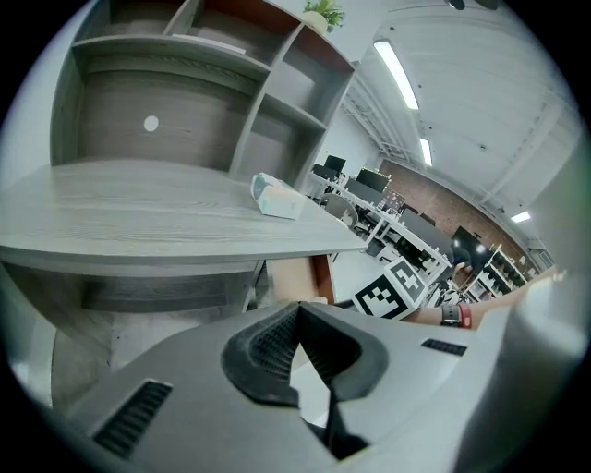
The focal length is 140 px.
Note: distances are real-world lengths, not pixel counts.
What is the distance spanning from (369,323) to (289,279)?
28.2 cm

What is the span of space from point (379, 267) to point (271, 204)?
2385 mm

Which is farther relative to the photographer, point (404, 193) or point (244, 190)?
point (404, 193)

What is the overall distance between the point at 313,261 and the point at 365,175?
248.6 centimetres

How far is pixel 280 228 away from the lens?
0.245 meters

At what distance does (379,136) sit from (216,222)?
4938mm

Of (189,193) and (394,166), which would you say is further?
(394,166)

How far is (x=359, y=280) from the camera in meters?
1.559

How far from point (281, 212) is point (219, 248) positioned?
154 millimetres

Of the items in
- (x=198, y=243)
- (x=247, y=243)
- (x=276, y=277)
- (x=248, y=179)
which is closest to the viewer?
(x=198, y=243)

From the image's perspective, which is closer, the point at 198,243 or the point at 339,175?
the point at 198,243

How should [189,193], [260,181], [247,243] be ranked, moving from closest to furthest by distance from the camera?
[247,243], [189,193], [260,181]

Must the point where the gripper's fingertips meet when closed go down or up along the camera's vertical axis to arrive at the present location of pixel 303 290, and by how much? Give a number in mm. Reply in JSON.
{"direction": "down", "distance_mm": 89}

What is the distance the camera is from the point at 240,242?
0.562 ft

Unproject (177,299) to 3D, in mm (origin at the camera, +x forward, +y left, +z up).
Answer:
(401, 434, -235)

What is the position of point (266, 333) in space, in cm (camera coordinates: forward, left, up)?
(6.8, 1.6, -5.5)

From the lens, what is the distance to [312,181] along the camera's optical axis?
3514mm

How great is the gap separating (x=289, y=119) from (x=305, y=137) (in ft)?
0.302

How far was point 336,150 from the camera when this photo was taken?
130.19 inches

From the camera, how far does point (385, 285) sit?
14.6 cm

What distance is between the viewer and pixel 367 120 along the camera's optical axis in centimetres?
275.8

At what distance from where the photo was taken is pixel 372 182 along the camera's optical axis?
6.948 feet

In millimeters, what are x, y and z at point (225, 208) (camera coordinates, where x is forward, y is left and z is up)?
(227, 121, 50)

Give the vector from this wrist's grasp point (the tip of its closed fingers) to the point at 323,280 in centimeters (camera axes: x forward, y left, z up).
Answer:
(25.8, -7.1, -6.7)

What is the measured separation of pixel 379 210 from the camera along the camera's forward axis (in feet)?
6.517

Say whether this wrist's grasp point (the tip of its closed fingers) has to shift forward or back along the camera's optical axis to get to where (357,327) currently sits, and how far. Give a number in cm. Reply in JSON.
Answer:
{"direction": "back", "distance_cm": 4.5}

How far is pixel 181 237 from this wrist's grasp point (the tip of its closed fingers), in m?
0.147
